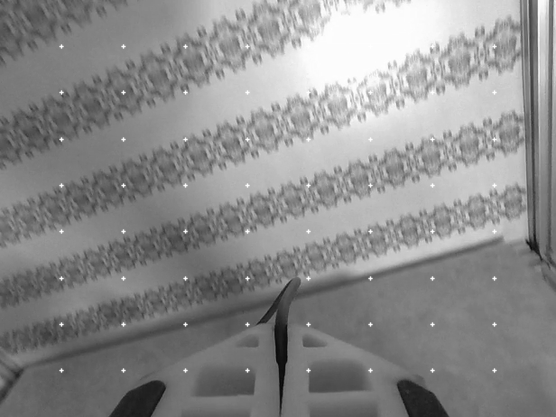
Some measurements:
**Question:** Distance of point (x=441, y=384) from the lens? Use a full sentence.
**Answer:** The camera is separated from point (x=441, y=384) by 47.7 cm.

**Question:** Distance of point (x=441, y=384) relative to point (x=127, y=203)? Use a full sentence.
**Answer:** A straight line from point (x=127, y=203) to point (x=441, y=384) would be 57.2 cm long.

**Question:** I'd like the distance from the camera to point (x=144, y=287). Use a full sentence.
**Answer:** Seen from the camera, point (x=144, y=287) lies at a depth of 73.1 cm.

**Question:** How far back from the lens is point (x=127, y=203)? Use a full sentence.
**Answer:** Relative to the camera, point (x=127, y=203) sits at a depth of 63.3 cm.

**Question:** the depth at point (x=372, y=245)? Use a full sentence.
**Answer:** Point (x=372, y=245) appears at a camera distance of 66.9 cm.

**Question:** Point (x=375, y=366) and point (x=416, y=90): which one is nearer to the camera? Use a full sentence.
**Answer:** Out of point (x=375, y=366) and point (x=416, y=90), closest to the camera is point (x=375, y=366).

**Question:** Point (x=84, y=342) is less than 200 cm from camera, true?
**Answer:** Yep

